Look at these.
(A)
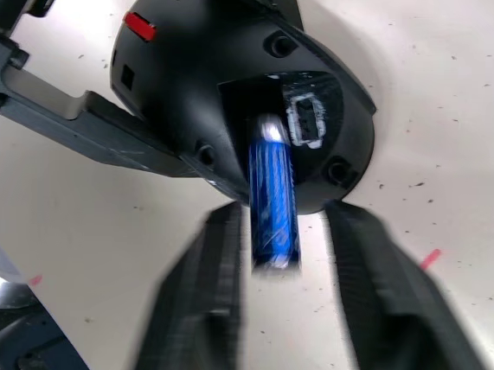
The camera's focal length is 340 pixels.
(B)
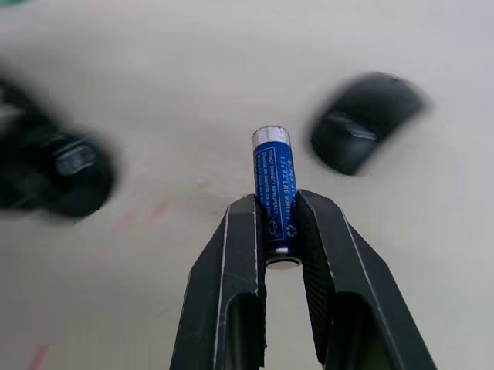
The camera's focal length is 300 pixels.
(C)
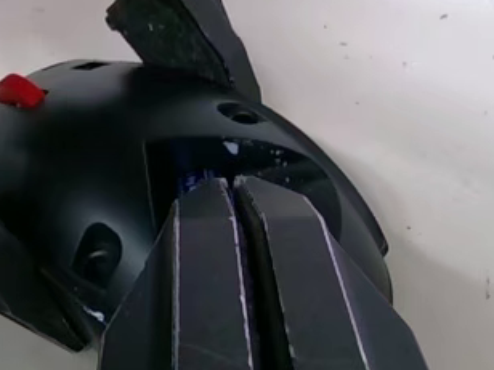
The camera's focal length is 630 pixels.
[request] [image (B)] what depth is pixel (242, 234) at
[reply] 7.1cm.
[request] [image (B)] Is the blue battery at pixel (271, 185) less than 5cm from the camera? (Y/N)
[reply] N.
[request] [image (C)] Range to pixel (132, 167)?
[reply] 11.5cm.
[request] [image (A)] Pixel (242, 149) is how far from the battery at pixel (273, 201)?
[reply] 2.2cm.
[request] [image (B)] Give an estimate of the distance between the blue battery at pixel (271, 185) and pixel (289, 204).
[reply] 0.8cm.
